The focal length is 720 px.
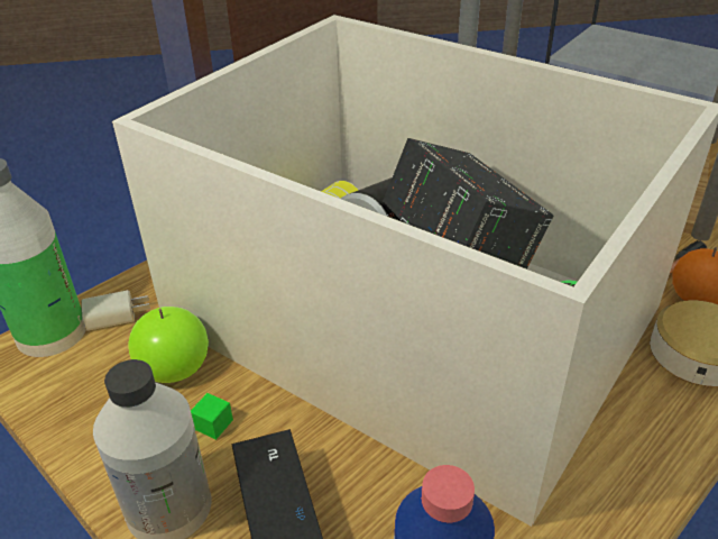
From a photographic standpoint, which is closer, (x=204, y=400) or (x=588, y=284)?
(x=588, y=284)

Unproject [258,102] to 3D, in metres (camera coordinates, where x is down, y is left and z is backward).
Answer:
(-0.164, 0.099, -0.709)

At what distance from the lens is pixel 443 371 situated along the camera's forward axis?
50.2cm

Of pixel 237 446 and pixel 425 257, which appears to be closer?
pixel 425 257

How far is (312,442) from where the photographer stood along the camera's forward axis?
0.60 m

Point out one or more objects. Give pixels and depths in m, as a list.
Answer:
- block (211,416): 0.593 m
- box (466,202): 0.586 m
- plug (111,309): 0.703 m
- bottle (152,454): 0.468 m

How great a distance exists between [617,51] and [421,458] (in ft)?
4.21

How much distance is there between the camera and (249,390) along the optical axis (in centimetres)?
64.7

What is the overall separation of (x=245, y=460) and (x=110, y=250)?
6.077ft

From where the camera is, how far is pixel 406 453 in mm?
584

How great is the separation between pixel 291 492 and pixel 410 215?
0.27m

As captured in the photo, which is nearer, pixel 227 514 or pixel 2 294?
pixel 227 514

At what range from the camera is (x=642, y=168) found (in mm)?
649

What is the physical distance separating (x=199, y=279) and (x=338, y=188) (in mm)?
225

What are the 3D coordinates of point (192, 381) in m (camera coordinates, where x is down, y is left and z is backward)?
(0.102, 0.152, -0.657)

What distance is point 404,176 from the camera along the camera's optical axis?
26.29 inches

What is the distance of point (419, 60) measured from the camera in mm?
729

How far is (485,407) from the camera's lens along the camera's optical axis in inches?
19.51
